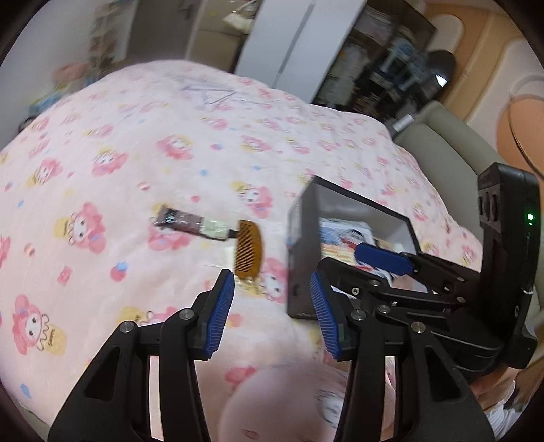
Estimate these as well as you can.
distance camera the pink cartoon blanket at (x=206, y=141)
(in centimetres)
It's roughly 47.8 cm from the lens.
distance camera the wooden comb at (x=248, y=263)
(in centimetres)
It's roughly 33.1 cm from the lens.
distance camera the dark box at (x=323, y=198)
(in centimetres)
It's roughly 41.1 cm from the lens.
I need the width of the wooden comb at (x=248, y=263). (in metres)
0.044 m wide.
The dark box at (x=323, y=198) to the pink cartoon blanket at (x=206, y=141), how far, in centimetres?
31.4 cm
